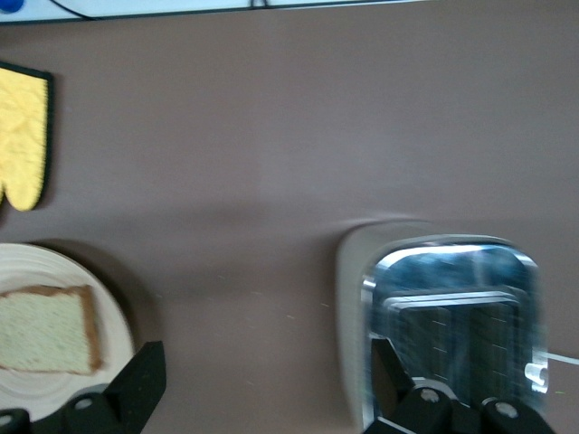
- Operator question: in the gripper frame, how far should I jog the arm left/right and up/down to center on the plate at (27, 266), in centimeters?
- 32.3 centimeters to the left, 3.3 centimeters down
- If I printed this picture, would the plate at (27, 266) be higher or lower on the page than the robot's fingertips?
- higher
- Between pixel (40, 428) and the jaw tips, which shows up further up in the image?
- the jaw tips
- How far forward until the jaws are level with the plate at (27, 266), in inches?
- 11.0 inches
